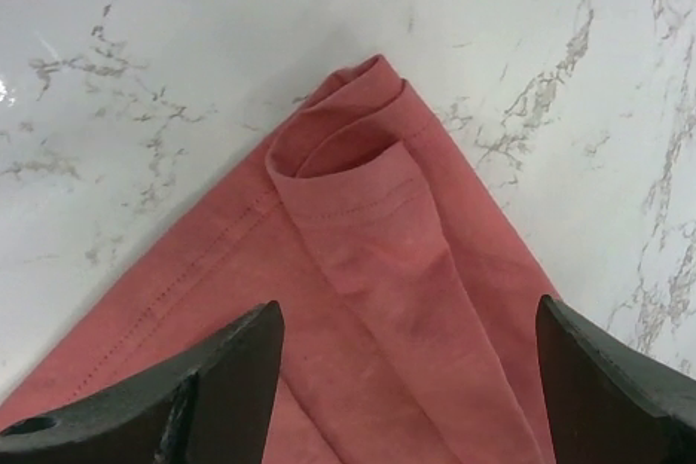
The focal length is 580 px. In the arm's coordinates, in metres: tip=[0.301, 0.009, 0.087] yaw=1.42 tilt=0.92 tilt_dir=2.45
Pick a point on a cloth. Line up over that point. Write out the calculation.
Cloth: at (356, 220)
Going straight down, the gripper lands at: (292, 276)
Offset right in the picture: about 0.013 m
Offset up in the picture: about 0.021 m
Picture right, in the arm's axes = (cos(yaw), sin(yaw)) = (cos(1.42), sin(1.42)) = (0.150, 0.989)
Picture up, in the arm's axes = (-sin(yaw), cos(yaw)) = (-0.989, 0.150)
Move = offset right * picture right + offset up * picture up = 0.013 * (0.150, 0.989) + 0.021 * (-0.989, 0.150) = (-0.019, 0.016) m
Target = tip + move = (0.301, 0.009) + (-0.019, 0.016) = (0.282, 0.025) m
Distance to move = sqrt((-0.019)^2 + 0.016^2) = 0.025 m
Lined up to begin with (within 0.02 m)? 0.025 >= 0.02, so no
